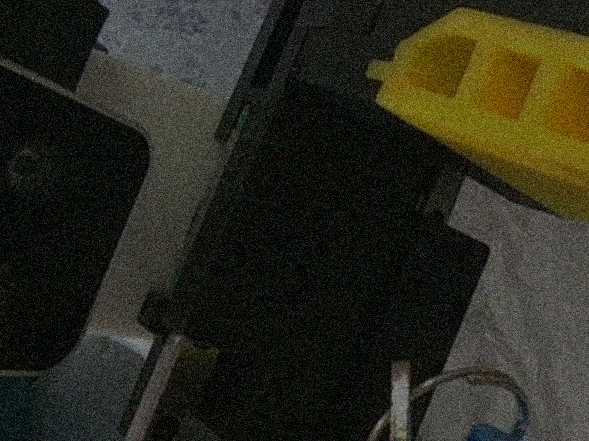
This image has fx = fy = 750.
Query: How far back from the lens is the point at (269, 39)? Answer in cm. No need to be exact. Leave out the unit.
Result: 15
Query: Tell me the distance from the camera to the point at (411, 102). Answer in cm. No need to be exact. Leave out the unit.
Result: 12
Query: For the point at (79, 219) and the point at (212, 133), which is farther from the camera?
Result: point at (212, 133)
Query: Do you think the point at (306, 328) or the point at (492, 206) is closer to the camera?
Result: point at (306, 328)
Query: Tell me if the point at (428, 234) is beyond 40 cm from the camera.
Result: nope
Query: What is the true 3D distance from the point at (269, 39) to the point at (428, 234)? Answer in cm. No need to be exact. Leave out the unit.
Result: 5
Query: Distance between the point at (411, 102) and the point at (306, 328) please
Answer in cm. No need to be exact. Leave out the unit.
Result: 6
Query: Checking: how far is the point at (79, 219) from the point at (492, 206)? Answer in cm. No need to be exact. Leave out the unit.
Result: 46
